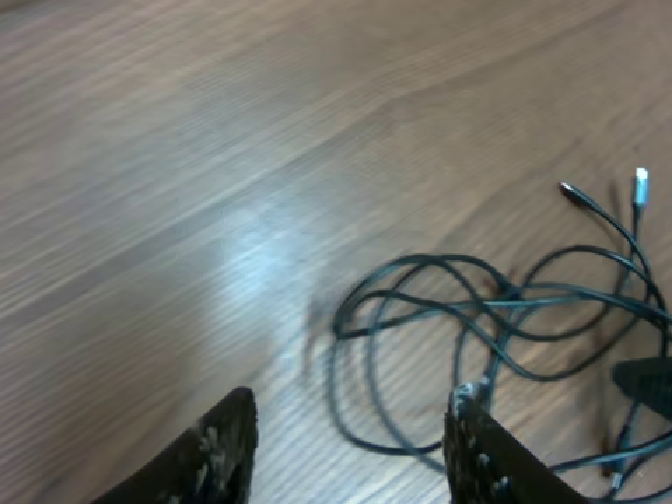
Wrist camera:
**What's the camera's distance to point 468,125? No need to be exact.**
The z-distance from the camera to point 468,125 is 0.36 m.

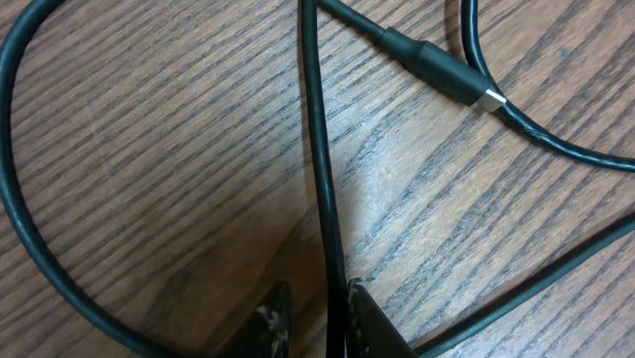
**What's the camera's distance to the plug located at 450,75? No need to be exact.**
The z-distance from the camera to the plug located at 450,75 is 0.10 m.

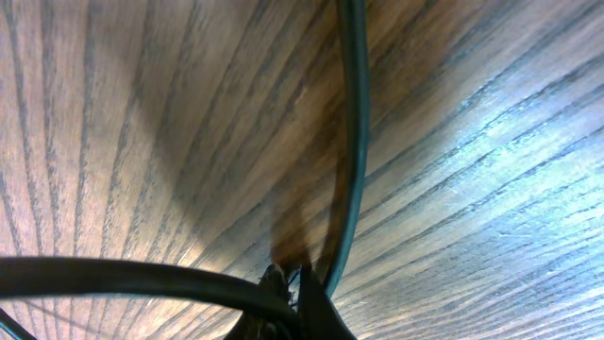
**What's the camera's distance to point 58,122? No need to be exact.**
The z-distance from the camera to point 58,122 is 0.08 m.

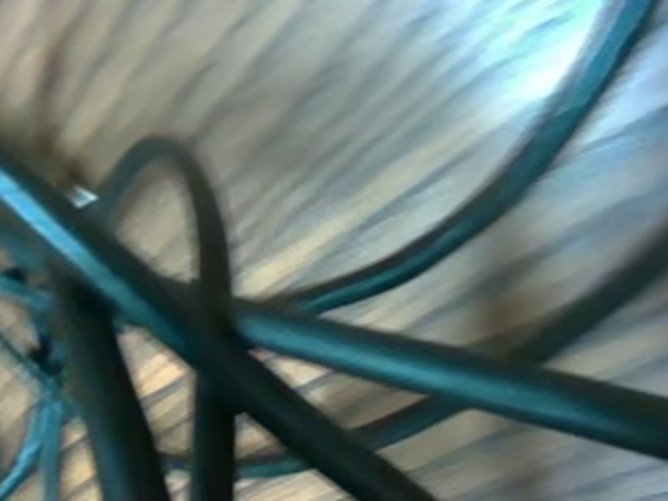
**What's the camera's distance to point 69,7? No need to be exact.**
The z-distance from the camera to point 69,7 is 0.14 m.

